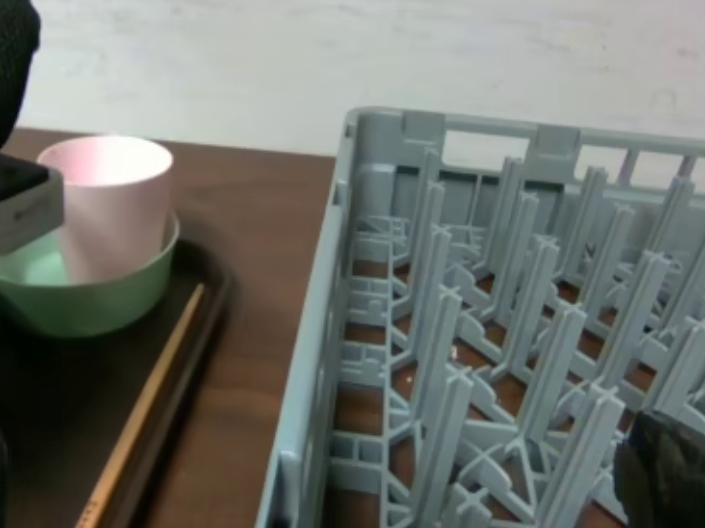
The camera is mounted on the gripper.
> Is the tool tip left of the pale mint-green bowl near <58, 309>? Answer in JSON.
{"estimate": false}
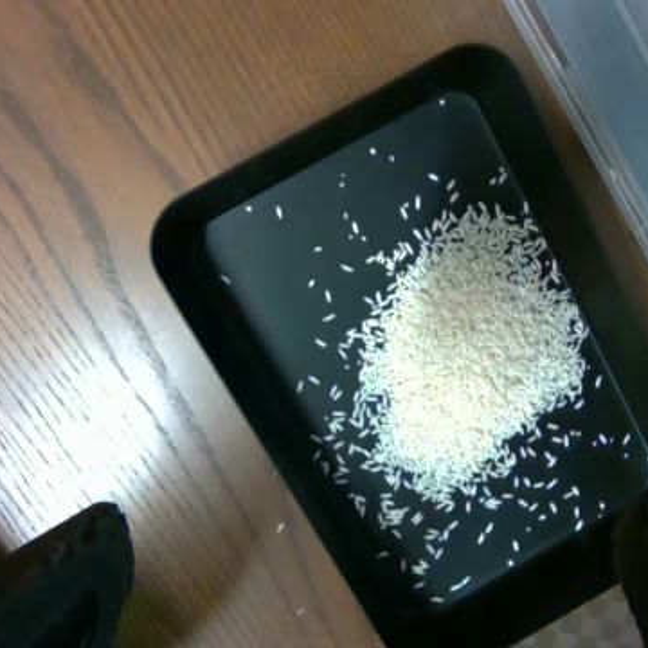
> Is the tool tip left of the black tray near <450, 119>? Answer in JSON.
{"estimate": true}
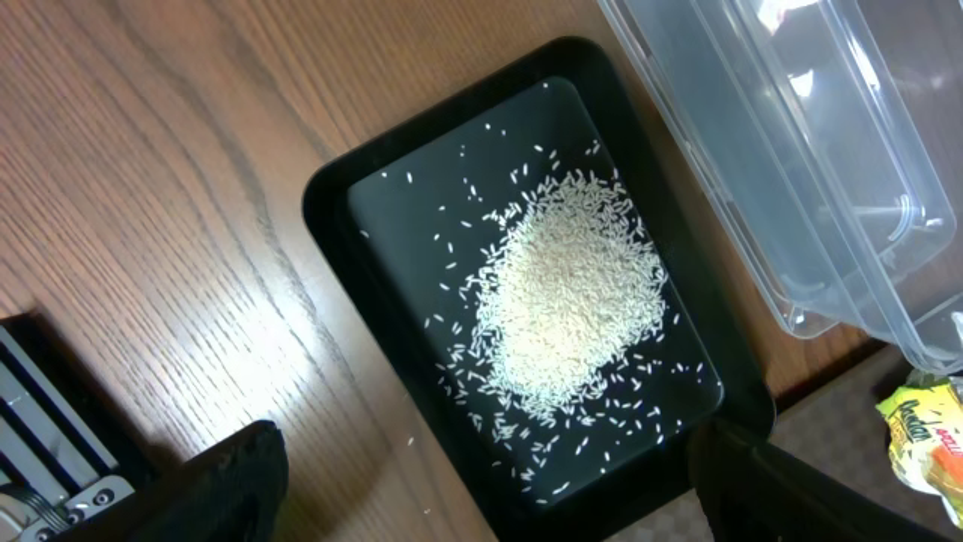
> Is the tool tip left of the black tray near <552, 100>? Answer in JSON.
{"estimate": true}
